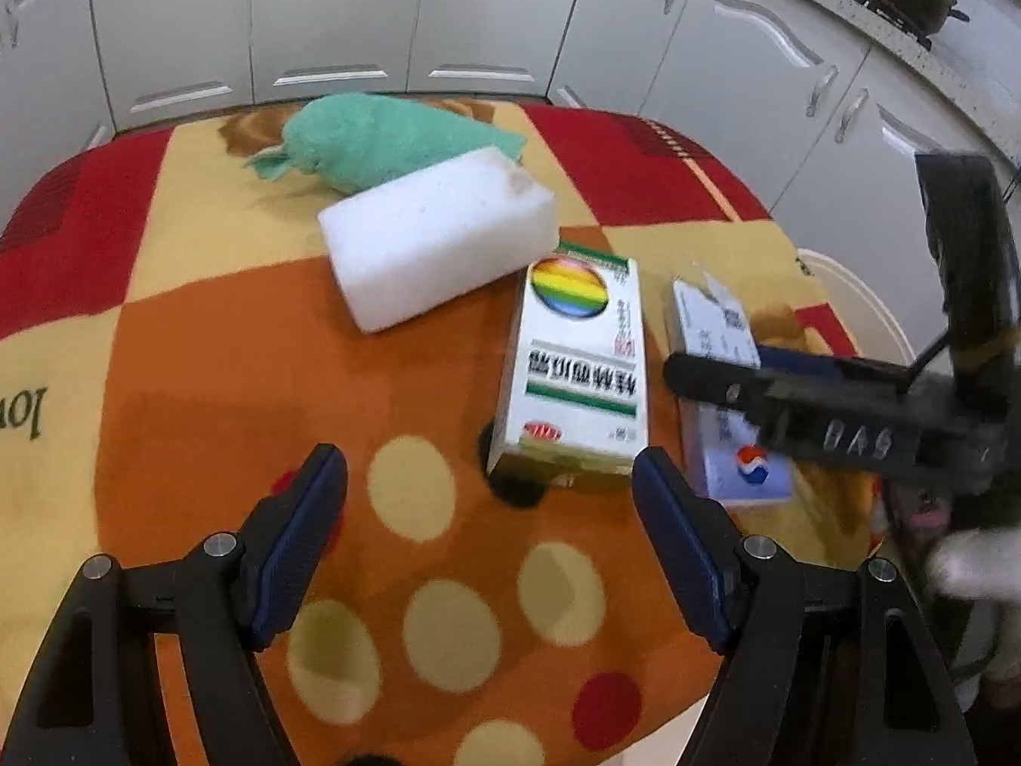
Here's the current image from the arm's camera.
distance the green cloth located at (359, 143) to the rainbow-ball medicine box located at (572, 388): 0.15 m
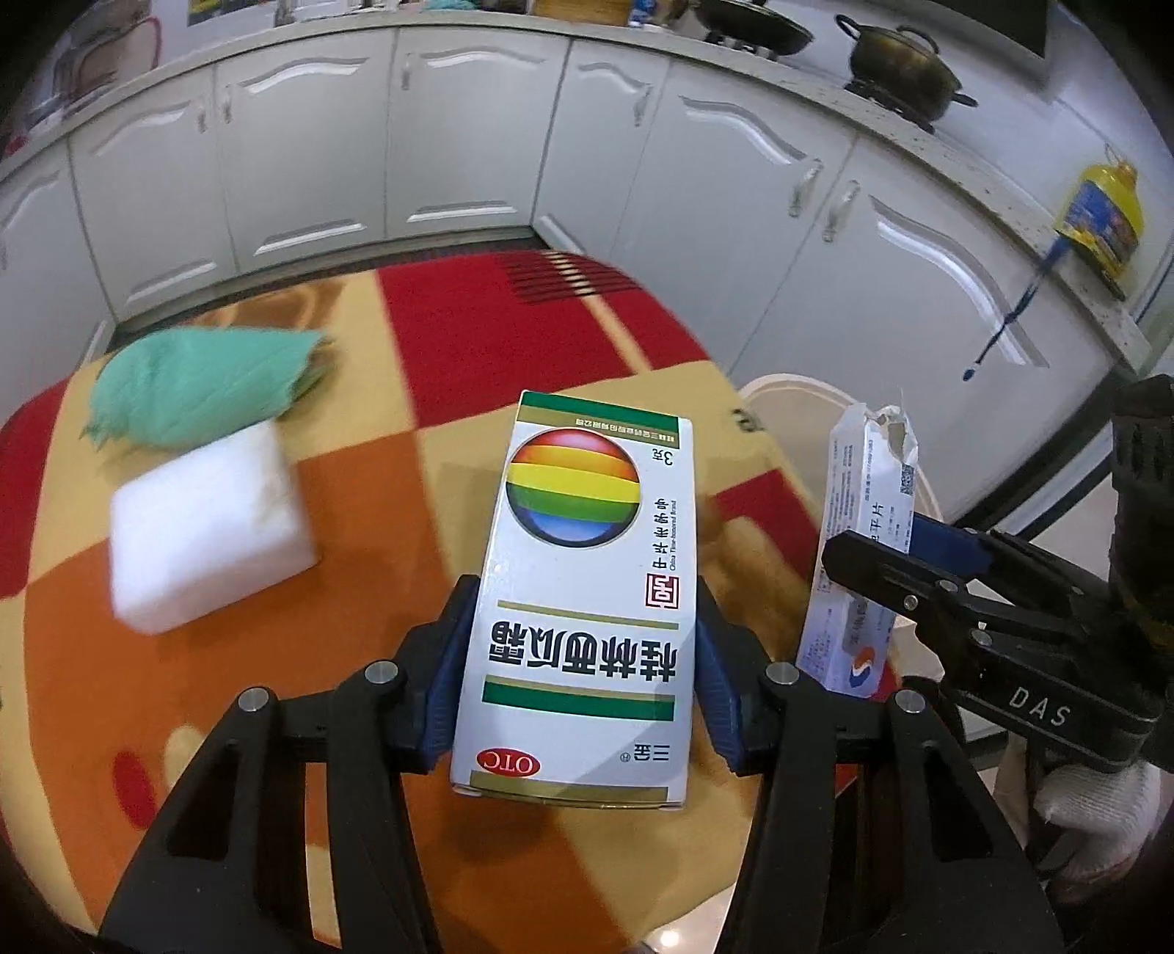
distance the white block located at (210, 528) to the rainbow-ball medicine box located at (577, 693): 0.13 m
